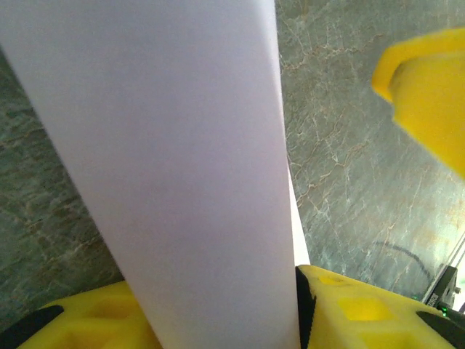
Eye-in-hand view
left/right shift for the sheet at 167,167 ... 11 mm left
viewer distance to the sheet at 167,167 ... 47 mm
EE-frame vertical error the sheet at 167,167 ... 53 mm up
